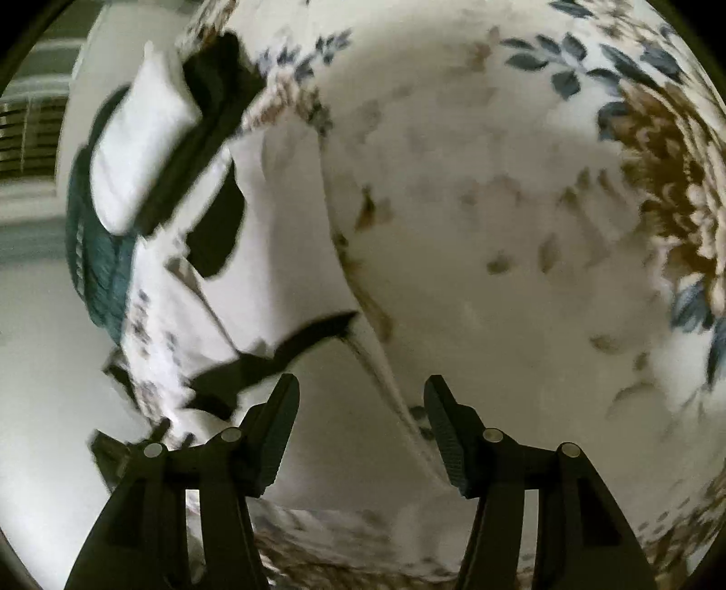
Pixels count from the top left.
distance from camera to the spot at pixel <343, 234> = 0.18m
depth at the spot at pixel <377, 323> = 0.17m
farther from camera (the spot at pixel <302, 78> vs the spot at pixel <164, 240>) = The spot at pixel <164, 240>
